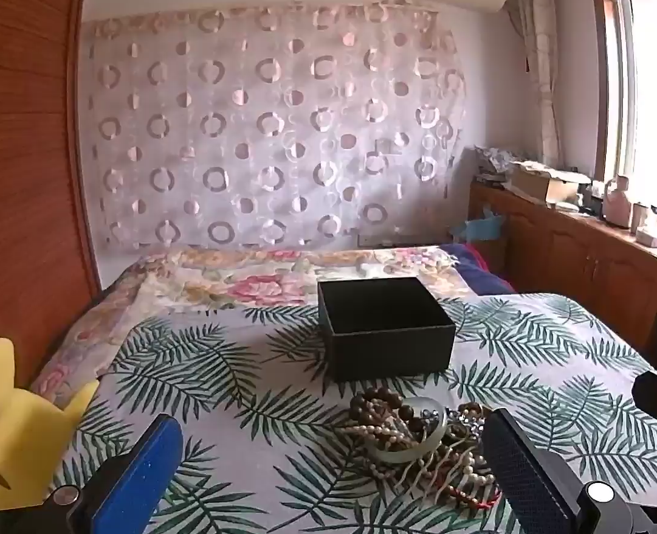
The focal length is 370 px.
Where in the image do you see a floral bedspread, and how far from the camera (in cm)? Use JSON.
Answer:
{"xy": [273, 273], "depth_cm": 139.3}

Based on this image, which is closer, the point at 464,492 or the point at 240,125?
the point at 464,492

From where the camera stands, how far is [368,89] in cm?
203.8

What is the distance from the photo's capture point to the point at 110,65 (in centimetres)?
172.1

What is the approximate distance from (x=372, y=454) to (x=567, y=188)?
192.4 centimetres

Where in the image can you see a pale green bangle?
(404, 444)

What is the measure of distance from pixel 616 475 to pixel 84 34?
2.781m

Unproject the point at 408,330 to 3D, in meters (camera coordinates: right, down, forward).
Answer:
(0.077, 0.060, 0.349)

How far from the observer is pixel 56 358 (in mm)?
745

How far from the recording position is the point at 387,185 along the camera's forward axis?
2.252 meters

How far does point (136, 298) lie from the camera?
3.516 ft

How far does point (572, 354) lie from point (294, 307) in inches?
14.95

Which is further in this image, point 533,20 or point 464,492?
point 533,20

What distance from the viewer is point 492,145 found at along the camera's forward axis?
7.422 feet

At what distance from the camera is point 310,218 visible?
2264 mm

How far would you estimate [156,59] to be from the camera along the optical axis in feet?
5.829

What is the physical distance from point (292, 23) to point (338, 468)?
225.0cm

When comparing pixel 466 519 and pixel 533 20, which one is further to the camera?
pixel 533 20

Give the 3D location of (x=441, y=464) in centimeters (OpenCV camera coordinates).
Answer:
(8.4, 14.4, 23.8)
